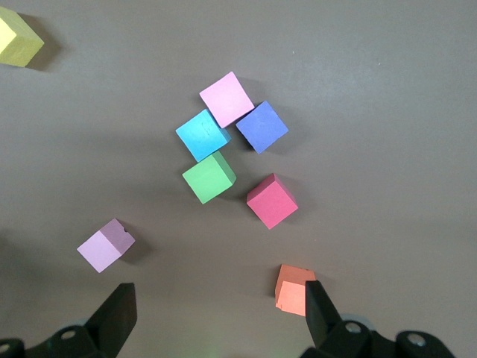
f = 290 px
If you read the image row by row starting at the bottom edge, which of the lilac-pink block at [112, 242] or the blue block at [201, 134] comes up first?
the lilac-pink block
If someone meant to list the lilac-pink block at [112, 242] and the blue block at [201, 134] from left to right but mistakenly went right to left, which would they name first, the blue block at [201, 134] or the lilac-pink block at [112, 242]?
the blue block
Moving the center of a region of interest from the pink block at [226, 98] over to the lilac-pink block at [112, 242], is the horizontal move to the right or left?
left
